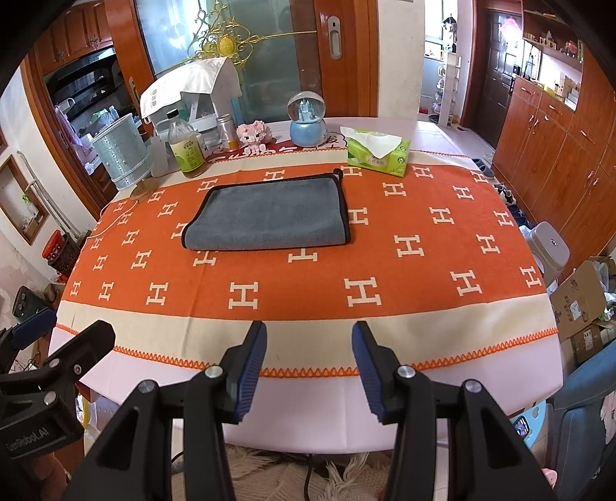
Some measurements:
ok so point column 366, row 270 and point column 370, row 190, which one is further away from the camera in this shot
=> Point column 370, row 190, by depth.
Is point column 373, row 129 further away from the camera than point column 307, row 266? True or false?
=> true
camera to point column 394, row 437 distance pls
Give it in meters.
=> It's 0.213m away.
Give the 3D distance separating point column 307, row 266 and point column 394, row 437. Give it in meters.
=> Around 0.272m, point to point.
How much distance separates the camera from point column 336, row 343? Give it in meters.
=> The depth is 0.290m.
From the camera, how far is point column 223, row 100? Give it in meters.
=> I'd say 0.575m.
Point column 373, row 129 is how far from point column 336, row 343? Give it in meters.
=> Just about 0.646m.
